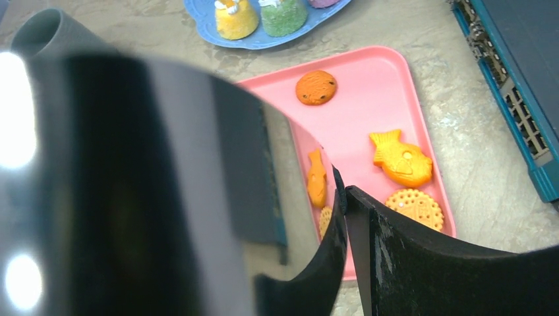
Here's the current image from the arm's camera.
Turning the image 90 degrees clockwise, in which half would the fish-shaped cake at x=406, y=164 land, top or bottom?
bottom
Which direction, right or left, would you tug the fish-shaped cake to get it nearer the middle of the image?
left
